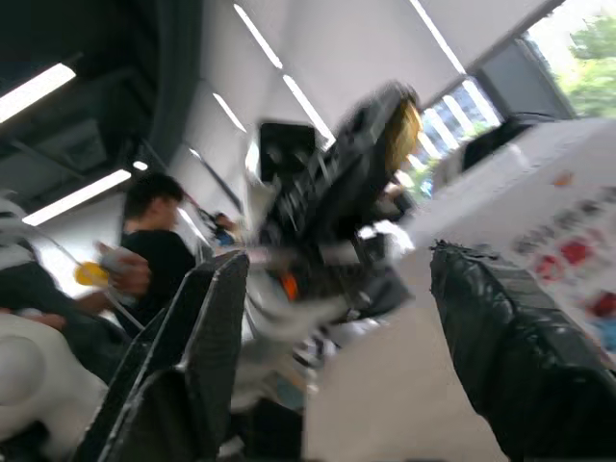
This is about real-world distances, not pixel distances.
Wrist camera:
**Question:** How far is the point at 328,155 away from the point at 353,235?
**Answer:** Somewhere around 41 millimeters.

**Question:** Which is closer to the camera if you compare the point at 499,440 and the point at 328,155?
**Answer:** That's the point at 499,440.

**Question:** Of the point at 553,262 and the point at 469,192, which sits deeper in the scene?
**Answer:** The point at 469,192 sits farther back.

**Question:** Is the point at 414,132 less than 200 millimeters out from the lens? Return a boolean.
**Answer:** true

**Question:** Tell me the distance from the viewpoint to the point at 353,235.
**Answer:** That's 164 millimeters.

